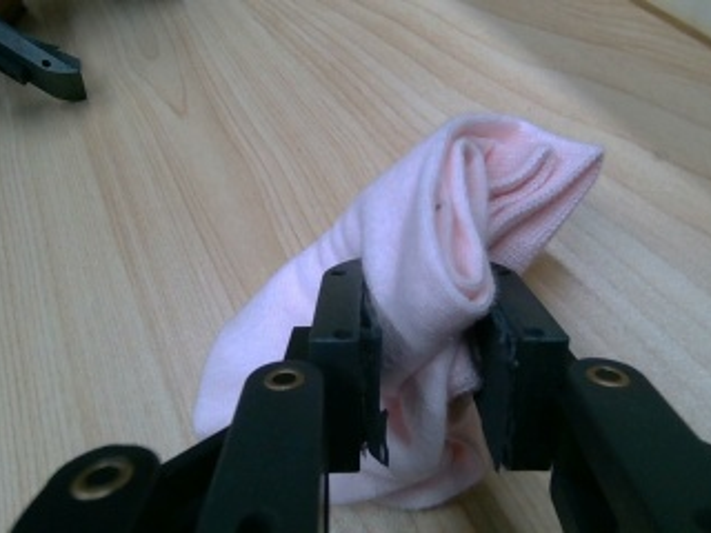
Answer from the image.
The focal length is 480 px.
Seen from the camera, the point at column 247, row 45 lies at a depth of 21.0cm.
With the point at column 652, row 369 set to zero depth, the point at column 185, row 249 sits at 5.6cm.
The distance between the lens and the point at column 134, row 123 is 20.5cm.
